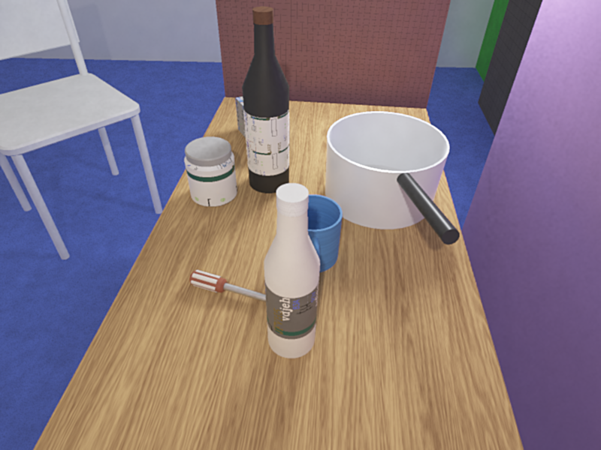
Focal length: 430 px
Seen from the camera, the jar near 210,171 lies at a depth of 69.4 centimeters.
Weighing the bottle near 291,277 against the screwdriver near 221,285 for camera distance, the nearer is the bottle.
The depth at the pot near 383,188 is 65.7 centimeters.
Pixel 61,13 appears at a camera distance of 149.7 centimeters.
Pixel 13,103 sits 145.3 centimeters from the camera.
From where the picture was taken, pixel 64,169 is about 197.3 centimeters away.
